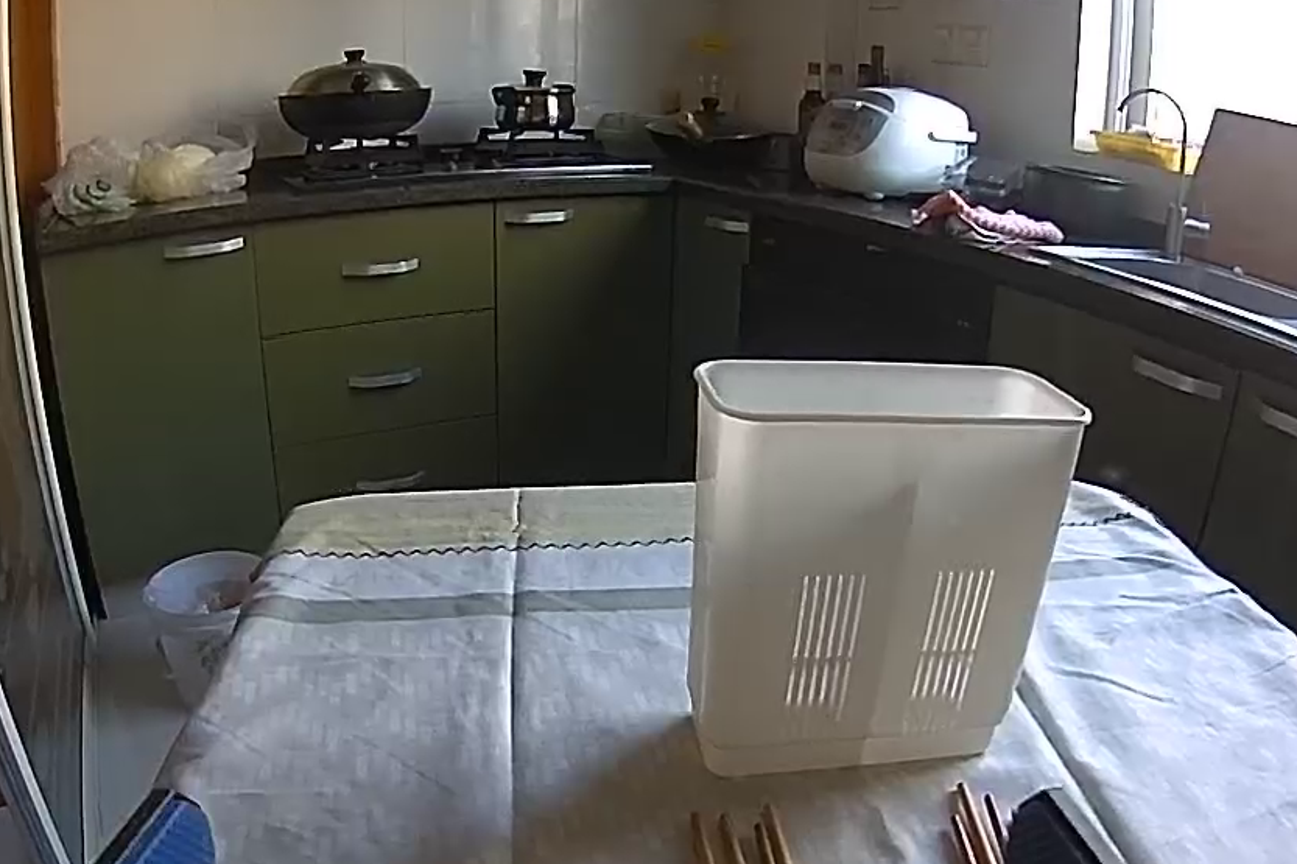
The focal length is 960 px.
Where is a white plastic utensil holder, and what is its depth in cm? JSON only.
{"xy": [878, 575], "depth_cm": 33.9}
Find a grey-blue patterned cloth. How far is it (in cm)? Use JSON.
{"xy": [458, 762], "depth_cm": 38.7}
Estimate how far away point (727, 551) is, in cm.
33.4
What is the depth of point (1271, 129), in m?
1.199
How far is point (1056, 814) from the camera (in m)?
0.098
